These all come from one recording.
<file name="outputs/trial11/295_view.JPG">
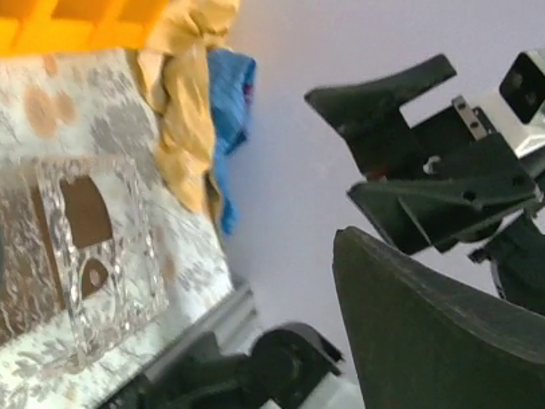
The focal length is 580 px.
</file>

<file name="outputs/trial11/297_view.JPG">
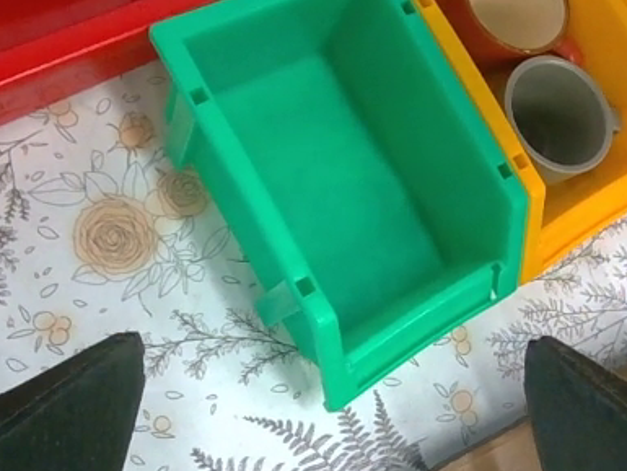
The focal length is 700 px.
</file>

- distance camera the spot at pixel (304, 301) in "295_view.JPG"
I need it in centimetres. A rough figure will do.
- 89 cm
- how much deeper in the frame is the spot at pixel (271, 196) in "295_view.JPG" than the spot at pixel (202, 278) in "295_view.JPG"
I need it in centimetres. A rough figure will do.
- 22 cm
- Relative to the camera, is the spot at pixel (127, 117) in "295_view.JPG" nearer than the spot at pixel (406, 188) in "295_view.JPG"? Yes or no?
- No
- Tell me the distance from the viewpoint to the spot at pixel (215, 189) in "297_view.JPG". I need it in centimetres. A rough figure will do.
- 35 cm
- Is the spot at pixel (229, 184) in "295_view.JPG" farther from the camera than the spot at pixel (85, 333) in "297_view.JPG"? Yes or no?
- Yes
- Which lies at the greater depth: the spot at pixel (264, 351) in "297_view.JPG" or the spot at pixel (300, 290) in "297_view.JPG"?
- The spot at pixel (264, 351) in "297_view.JPG"
